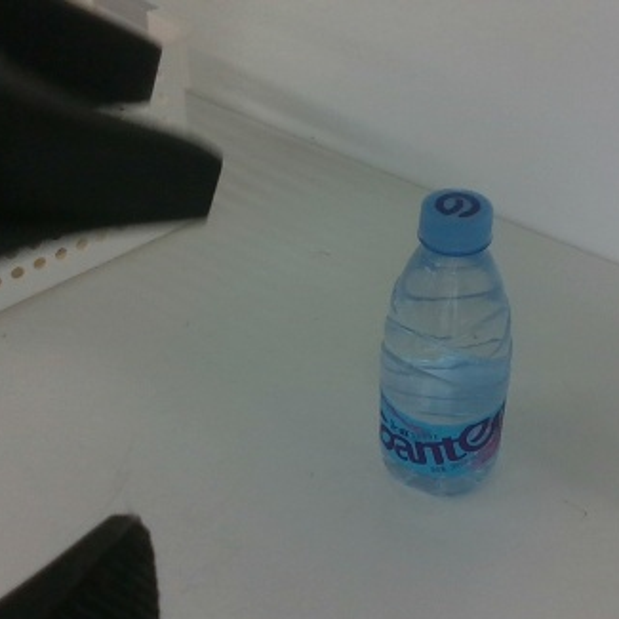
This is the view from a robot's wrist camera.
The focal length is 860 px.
* **the bottle near 448,343 offset from gripper (L/R) (mm; count right as positive):** +26
* **the bottle near 448,343 depth along approach from the jaw tips (mm):** 246
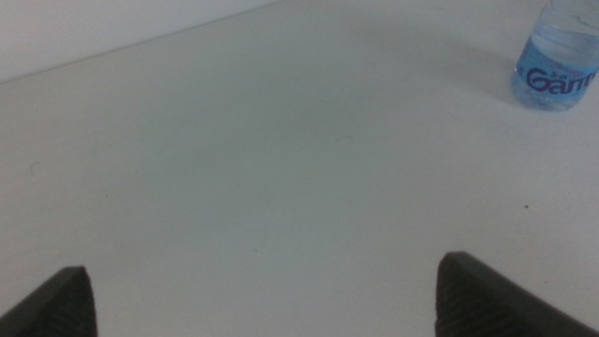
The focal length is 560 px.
* **the bottle near 582,17 offset from gripper (L/R) (mm; count right as positive):** +258
* **the bottle near 582,17 depth along approach from the jaw tips (mm):** 357
